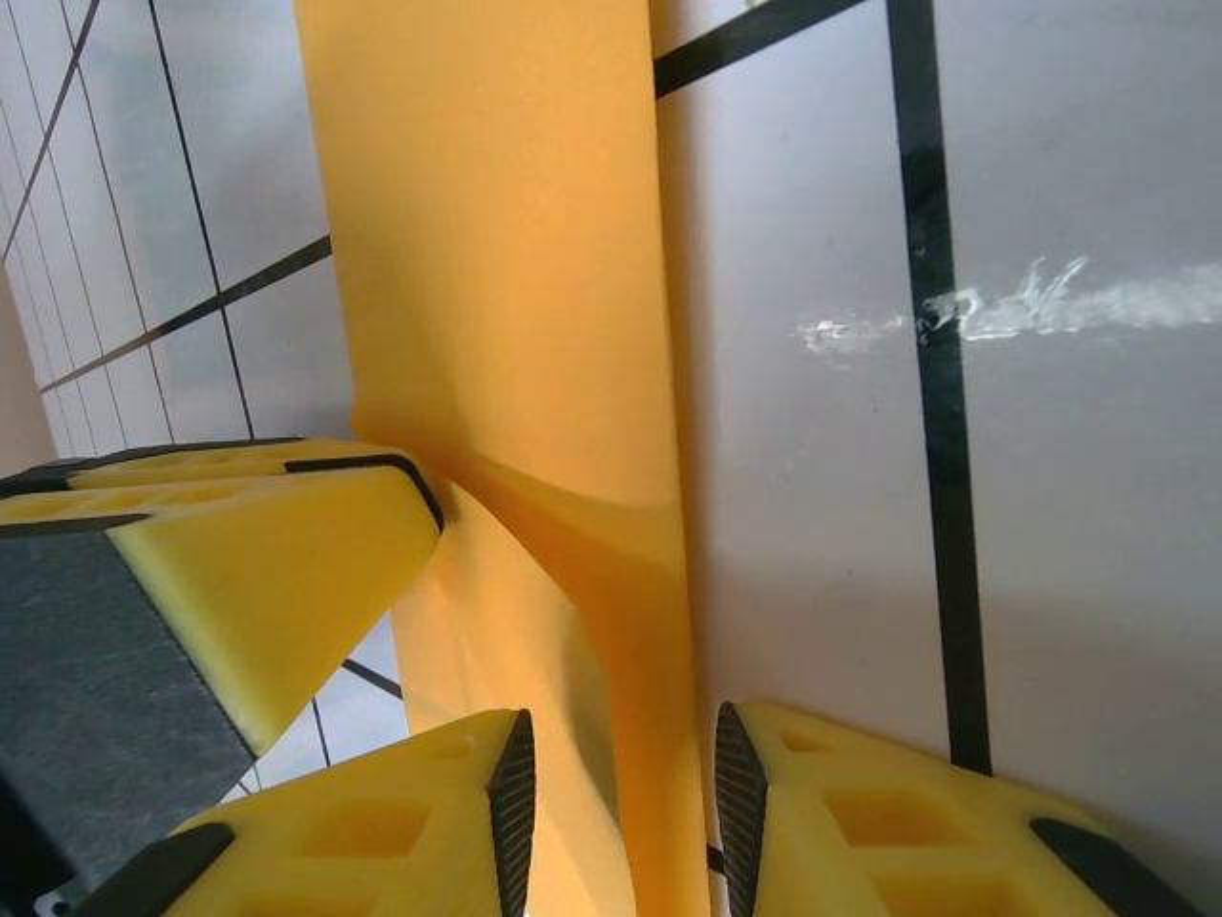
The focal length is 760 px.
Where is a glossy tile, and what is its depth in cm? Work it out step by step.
Pixel: (787, 256)
Opposite edges: (769, 50), (828, 714)
Apparent span = sqrt((828 - 769)**2 + (714 - 50)**2) = 667 px
Physical span ~ 6.9 cm
Depth = focal length * physical span / apparent span = 760 * 6.9 / 667 = 7.9 cm
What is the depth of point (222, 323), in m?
0.213
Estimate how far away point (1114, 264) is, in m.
0.055
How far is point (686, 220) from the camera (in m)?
0.084
